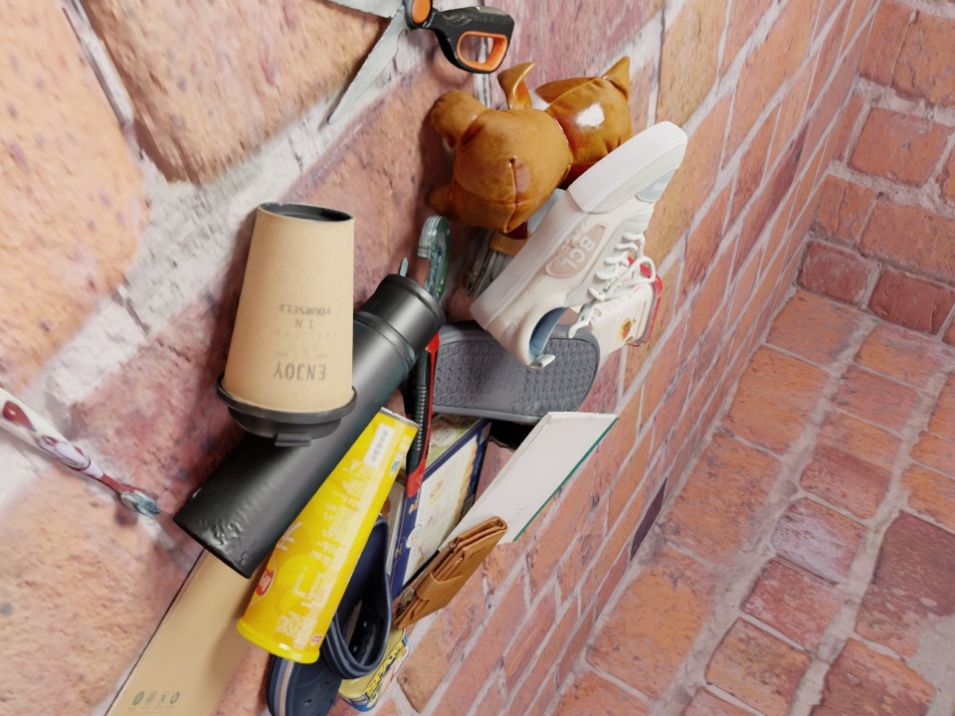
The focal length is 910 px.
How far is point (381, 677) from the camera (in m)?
0.992
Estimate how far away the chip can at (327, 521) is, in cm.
75.3
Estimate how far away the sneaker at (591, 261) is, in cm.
75.6
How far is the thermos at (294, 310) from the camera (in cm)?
58.7
